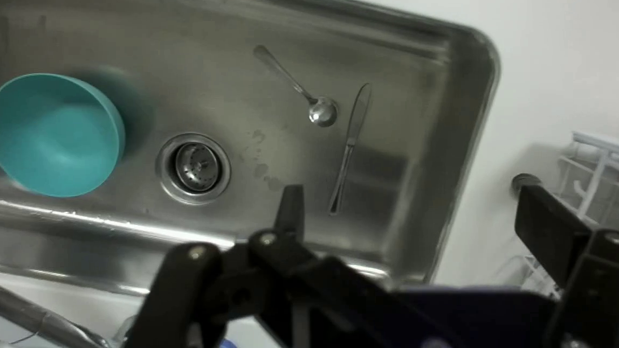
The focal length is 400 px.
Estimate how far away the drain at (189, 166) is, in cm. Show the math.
Actual span ≈ 11.5 cm
Edges: (160, 152), (226, 185)
Apparent span = √((226 − 160)² + (185 − 152)²) = 74 px
Distance from the camera = focal length × actual span ÷ apparent span = 400 × 11.5 ÷ 74 = 62.2 cm
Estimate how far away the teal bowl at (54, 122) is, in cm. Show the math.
Actual span ≈ 17.4 cm
Edges: (55, 74), (55, 196)
Apparent span = 196 − 74 = 122 px
Distance from the camera = focal length × actual span ÷ apparent span = 400 × 17.4 ÷ 122 = 57.0 cm
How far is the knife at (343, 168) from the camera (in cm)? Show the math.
Actual span ≈ 22.0 cm
Edges: (331, 215), (366, 83)
Apparent span = √((366 − 331)² + (215 − 83)²) = 137 px
Distance from the camera = focal length × actual span ÷ apparent span = 400 × 22.0 ÷ 137 = 64.2 cm
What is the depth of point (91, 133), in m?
0.597
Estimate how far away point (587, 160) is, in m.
0.468
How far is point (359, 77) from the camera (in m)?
0.585
